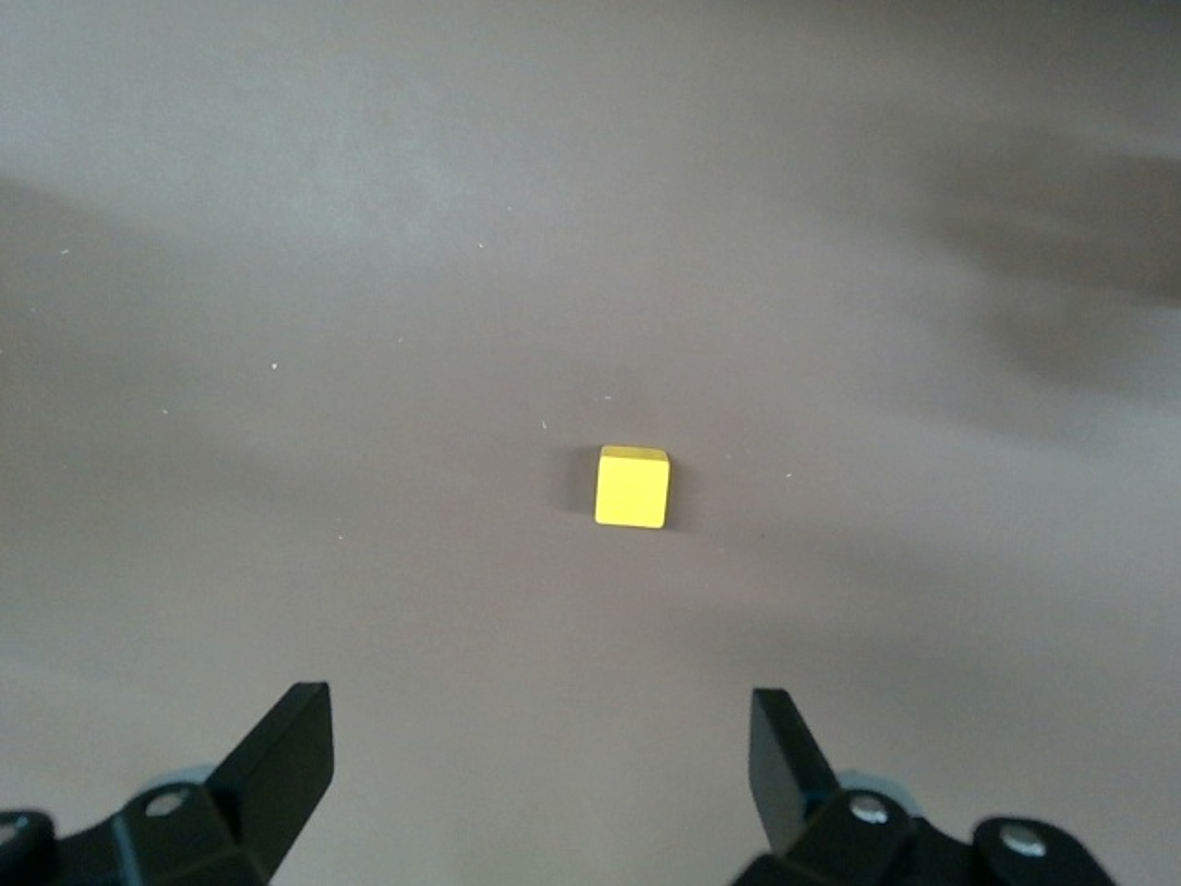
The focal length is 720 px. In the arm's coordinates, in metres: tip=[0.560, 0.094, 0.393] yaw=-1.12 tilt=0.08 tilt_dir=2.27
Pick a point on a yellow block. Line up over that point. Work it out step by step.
Yellow block: pixel (633, 475)
Going straight down, the gripper lands at: (615, 462)
Offset right in the image: about 0.014 m
Offset up in the image: about -0.009 m
Image right, in the arm's axes = (cos(yaw), sin(yaw)) = (cos(-1.12), sin(-1.12)) = (0.436, -0.900)
Image up, in the arm's axes = (-sin(yaw), cos(yaw)) = (0.900, 0.436)
Move = offset right * image right + offset up * image up = 0.014 * (0.436, -0.900) + (-0.009) * (0.900, 0.436) = (-0.002, -0.017) m
Goal = tip + move = (0.560, 0.094) + (-0.002, -0.017) = (0.558, 0.077) m
Length of the move = sqrt((-0.002)^2 + (-0.017)^2) = 0.017 m
Lined up to begin with (within 0.02 m)? 0.017 < 0.02, so yes
